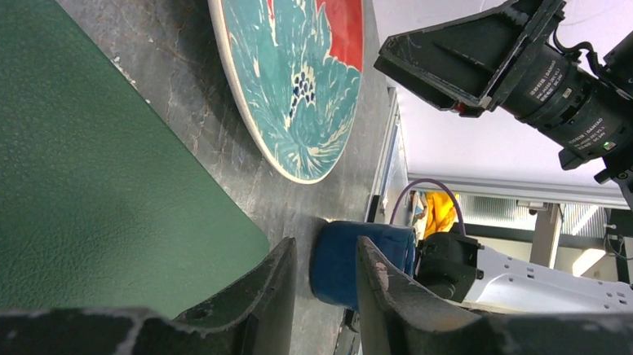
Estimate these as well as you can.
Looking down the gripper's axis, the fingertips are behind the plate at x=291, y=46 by 14.4cm.
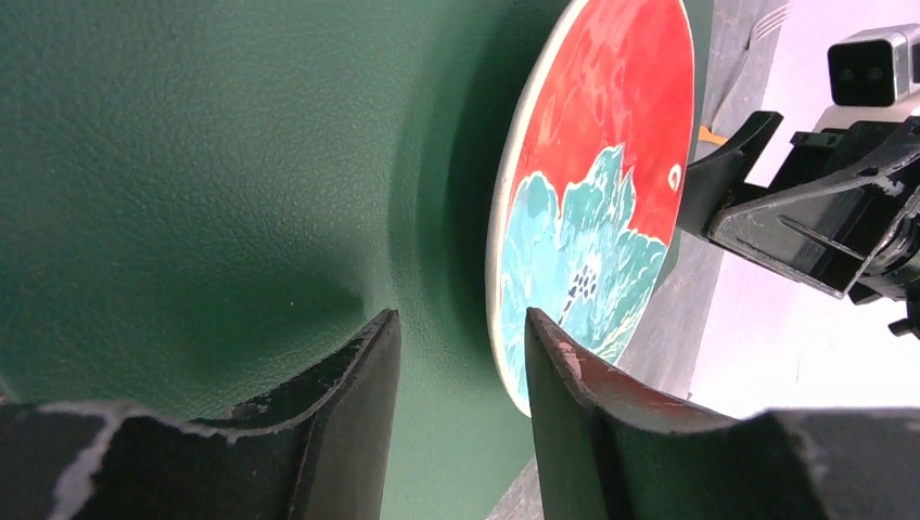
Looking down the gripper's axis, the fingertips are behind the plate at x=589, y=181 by 10.1cm.
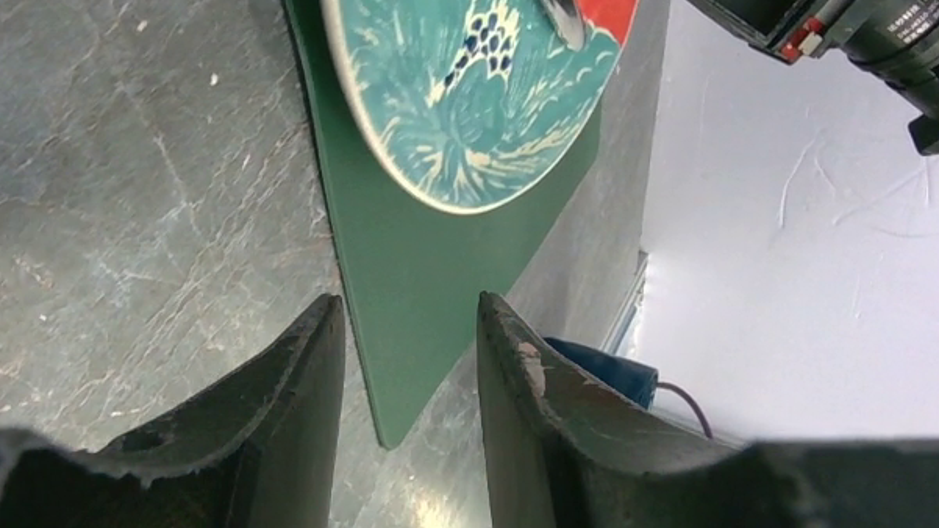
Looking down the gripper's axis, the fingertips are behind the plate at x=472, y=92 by 12.6cm.
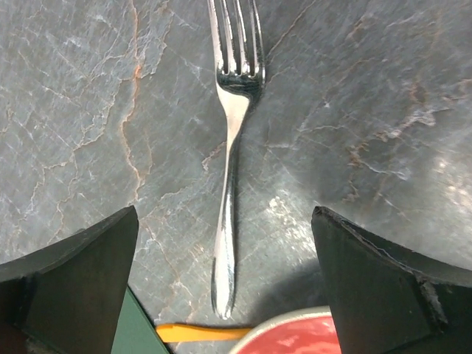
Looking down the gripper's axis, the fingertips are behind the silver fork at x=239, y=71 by 6.1cm.
